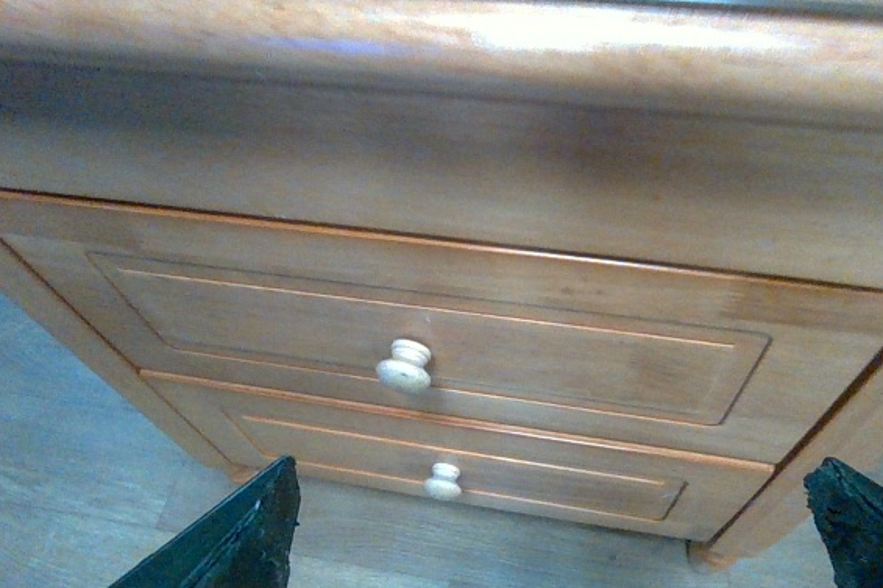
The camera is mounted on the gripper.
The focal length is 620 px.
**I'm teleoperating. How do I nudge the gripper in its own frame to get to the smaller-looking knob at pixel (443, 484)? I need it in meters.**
Left: 0.040 metres; down: 0.207 metres; forward: 0.214 metres.

